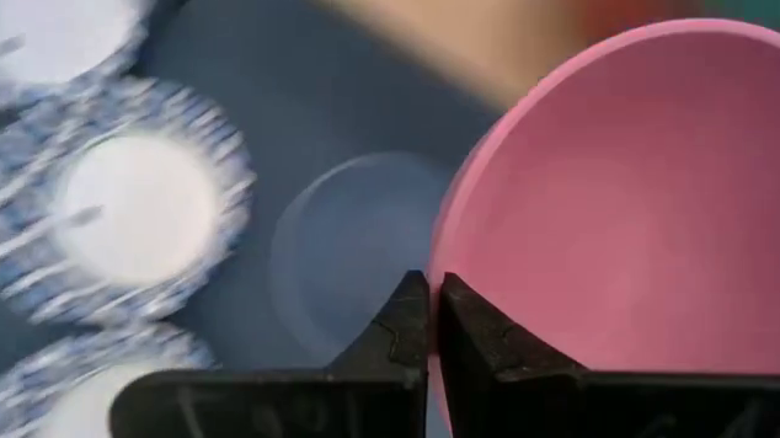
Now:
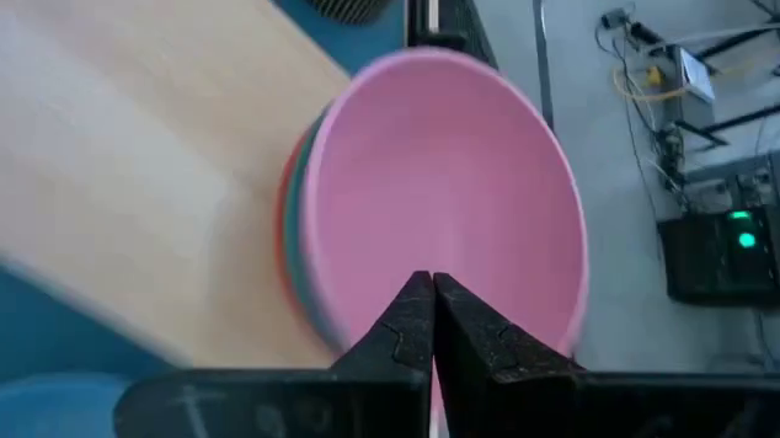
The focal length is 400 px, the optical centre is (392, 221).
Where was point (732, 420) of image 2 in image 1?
on the gripper
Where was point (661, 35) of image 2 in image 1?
out of view
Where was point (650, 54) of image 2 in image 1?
out of view
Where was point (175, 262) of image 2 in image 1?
[474, 21]
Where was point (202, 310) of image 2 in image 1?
[501, 58]
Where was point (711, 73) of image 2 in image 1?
out of view
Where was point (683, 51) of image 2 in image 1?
out of view
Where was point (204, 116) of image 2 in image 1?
out of view
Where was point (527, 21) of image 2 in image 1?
out of view
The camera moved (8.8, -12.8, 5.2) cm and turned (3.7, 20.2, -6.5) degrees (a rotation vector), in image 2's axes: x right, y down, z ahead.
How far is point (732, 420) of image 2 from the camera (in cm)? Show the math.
Match in image 1: it moves with the camera, so can't triangulate
Depth ≈ 3.5 cm
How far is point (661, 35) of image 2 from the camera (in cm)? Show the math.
Match in image 1: out of view, so can't triangulate
Depth ≈ 253.9 cm
